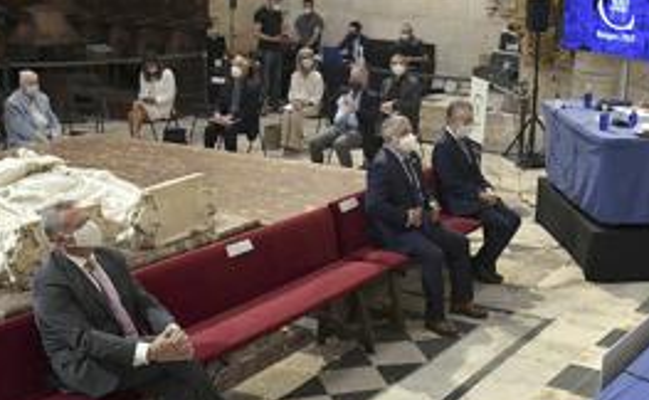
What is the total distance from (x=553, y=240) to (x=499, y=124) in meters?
4.40

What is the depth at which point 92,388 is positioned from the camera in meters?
4.86

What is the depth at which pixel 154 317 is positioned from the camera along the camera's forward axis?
17.3 feet

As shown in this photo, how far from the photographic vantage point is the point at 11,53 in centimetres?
1512

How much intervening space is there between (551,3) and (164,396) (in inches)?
371

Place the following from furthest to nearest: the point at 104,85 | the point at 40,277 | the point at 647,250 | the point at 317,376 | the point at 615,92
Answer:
the point at 104,85 → the point at 615,92 → the point at 647,250 → the point at 317,376 → the point at 40,277

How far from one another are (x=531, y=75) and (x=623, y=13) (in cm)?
245

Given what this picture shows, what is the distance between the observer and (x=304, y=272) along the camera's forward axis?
22.3 ft

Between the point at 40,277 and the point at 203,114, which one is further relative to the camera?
the point at 203,114

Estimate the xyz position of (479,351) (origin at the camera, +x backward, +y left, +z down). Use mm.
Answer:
(-6860, -976, 953)

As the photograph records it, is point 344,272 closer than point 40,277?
No

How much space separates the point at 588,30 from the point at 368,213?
559cm

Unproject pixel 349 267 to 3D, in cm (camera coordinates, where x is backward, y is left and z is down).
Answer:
(-687, -16, 42)

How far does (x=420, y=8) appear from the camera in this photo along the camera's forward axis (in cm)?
1652

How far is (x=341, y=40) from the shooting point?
683 inches

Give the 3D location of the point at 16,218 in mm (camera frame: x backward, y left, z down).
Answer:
(-6261, 1670, 109)

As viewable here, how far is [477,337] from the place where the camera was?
7126 mm

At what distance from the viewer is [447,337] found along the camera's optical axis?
713 cm

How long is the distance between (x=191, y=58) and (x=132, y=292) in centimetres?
1096

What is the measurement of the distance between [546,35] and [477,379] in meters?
7.92

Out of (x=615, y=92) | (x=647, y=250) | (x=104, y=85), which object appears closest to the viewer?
(x=647, y=250)

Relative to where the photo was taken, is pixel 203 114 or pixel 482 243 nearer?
pixel 482 243

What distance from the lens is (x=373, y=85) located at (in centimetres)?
1579
